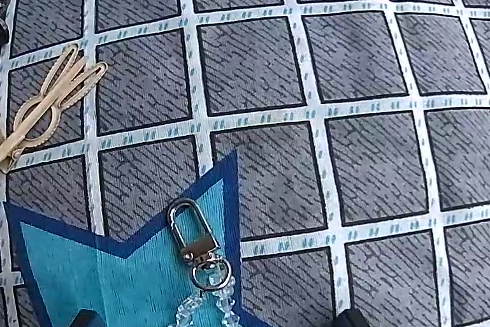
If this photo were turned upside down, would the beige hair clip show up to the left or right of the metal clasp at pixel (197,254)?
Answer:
right
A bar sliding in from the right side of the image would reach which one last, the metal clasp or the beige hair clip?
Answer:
the beige hair clip
